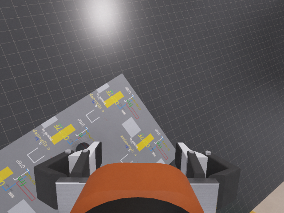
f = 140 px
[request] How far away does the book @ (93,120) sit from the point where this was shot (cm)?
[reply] 18.5 cm
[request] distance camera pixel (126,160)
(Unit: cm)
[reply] 19.4 cm
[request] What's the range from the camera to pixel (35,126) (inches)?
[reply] 7.6 in
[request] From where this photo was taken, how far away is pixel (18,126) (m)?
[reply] 0.186 m
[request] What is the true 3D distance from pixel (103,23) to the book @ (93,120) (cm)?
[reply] 16.5 cm
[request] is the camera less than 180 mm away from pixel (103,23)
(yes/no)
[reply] no
